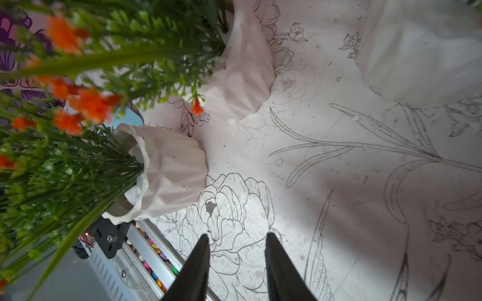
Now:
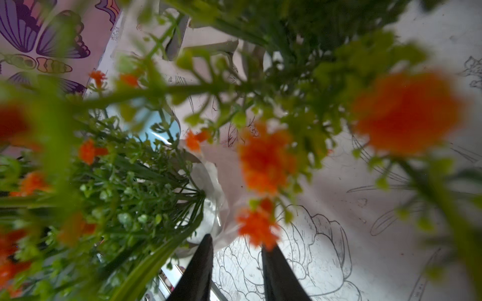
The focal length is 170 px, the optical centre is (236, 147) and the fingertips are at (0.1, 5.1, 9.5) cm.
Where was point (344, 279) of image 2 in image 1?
[269, 227]
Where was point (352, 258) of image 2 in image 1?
[274, 209]
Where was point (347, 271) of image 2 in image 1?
[271, 220]
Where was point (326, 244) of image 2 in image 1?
[256, 201]
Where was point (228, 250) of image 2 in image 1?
[185, 220]
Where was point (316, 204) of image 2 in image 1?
[248, 170]
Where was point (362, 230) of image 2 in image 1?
[280, 184]
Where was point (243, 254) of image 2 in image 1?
[196, 221]
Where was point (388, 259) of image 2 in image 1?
[299, 205]
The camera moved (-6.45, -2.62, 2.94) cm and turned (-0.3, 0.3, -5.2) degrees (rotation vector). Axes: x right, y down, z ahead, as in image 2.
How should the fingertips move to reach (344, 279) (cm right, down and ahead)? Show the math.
In image 1: (269, 227)
Lens distortion: small
Without the rotation = (269, 227) rotated by (0.3, -0.3, 5.2) degrees = (261, 228)
Shift in x = 261 - 344 = -83 px
Pixels from centre = 261 - 236 = 25 px
Depth = (focal length * move right - pixels from centre * move ahead) / shift = (170 * (-6.45) - 25 * 2.94) / (-83) = (-1096.5 - 73.5) / (-83) = -1170 / (-83) = 14.1 cm
Right of the camera ≈ 9.0 cm
Down from the camera ≈ 10.2 cm
Offset = (right, down, depth) - fingertips = (9.0, 10.2, 14.1) - (0.1, 5.1, 9.5) = (8.9, 5.1, 4.6) cm
Between the fingers? no
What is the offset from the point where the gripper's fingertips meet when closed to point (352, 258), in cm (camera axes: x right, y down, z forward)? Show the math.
In image 1: (274, 209)
Lens distortion: small
Without the rotation = (274, 209) rotated by (0.3, -0.3, 5.2) degrees = (267, 211)
Shift in x = 267 - 352 = -85 px
Pixels from centre = 267 - 236 = 31 px
Depth = (focal length * move right - pixels from centre * move ahead) / shift = (170 * (-6.45) - 31 * 2.94) / (-85) = (-1096.5 - 91.14) / (-85) = -1187.64 / (-85) = 14.0 cm
Right of the camera ≈ 9.6 cm
Down from the camera ≈ 8.5 cm
Offset = (right, down, depth) - fingertips = (9.6, 8.5, 14.0) - (0.1, 5.1, 9.5) = (9.5, 3.4, 4.5) cm
Between the fingers? no
